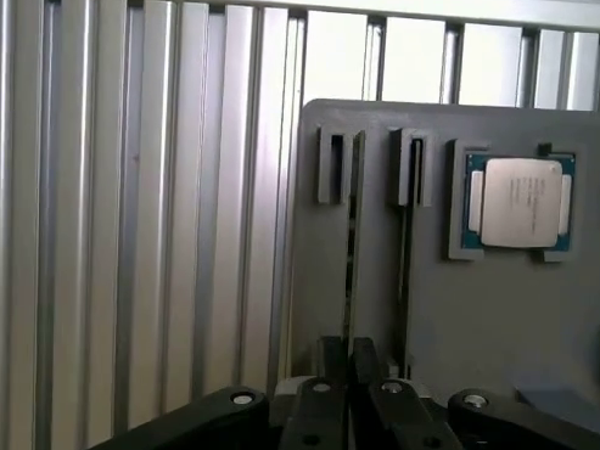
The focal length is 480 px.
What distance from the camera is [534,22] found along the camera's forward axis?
9.22 inches

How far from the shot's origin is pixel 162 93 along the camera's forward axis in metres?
0.234

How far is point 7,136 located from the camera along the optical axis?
9.19 inches

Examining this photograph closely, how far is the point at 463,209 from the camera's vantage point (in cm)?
22.0

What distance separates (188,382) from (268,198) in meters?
0.102

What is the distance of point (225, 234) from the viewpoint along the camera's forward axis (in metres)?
0.240

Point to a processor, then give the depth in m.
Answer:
[519, 201], 0.217 m

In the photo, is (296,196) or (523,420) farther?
(296,196)

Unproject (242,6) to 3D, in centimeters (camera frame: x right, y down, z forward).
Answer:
(-2.8, -10.7, 23.2)

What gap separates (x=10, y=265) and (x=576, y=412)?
0.923ft

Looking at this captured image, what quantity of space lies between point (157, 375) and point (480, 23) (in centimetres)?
24.0

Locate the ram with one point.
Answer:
(351, 268)

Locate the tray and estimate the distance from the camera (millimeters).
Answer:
(502, 318), 237 millimeters

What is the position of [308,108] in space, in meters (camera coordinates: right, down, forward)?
(0.004, -0.055, 0.226)

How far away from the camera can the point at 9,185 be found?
235 mm

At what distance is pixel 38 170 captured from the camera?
0.235 m

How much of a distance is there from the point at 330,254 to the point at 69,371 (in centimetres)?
14.3

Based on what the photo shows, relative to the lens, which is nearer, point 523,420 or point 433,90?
point 523,420

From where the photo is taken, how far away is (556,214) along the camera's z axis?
21.9cm
